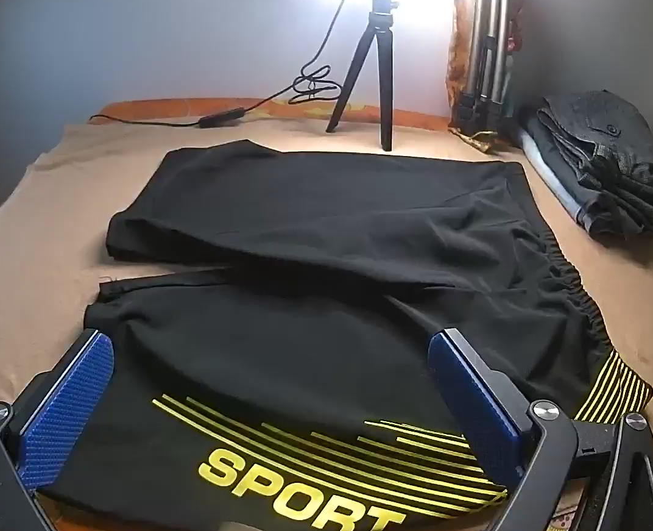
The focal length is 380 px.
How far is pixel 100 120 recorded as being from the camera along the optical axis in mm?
492

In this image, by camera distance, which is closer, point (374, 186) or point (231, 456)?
point (231, 456)

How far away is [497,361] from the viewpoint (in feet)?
0.818

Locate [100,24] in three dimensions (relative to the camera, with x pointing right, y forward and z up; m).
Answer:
(-0.373, 0.452, 0.404)

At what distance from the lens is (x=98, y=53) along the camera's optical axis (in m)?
0.490

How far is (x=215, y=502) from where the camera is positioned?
177 mm

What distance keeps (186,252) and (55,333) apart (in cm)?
13.1

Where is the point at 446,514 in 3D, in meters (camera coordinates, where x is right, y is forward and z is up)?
(0.074, 0.176, -0.145)

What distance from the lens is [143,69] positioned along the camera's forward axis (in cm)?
52.0

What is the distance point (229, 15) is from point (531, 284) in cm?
53.8

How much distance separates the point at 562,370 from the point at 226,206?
1.096 feet

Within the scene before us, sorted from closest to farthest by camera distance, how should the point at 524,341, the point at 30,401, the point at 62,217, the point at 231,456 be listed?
the point at 30,401 < the point at 231,456 < the point at 524,341 < the point at 62,217

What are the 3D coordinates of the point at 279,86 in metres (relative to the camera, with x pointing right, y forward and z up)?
(-0.070, 0.549, 0.285)

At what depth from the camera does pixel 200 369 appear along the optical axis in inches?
8.85

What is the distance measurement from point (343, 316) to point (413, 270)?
7.1 cm

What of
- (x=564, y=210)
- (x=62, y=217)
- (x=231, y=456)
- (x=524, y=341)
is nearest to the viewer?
(x=231, y=456)

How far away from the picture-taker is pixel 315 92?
456 millimetres

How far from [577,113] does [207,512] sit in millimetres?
639

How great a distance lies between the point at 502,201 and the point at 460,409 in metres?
0.355

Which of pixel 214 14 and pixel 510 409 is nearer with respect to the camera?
pixel 510 409

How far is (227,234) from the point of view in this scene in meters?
0.302

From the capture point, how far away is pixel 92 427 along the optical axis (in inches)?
7.57

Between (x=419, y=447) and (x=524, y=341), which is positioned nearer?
(x=419, y=447)
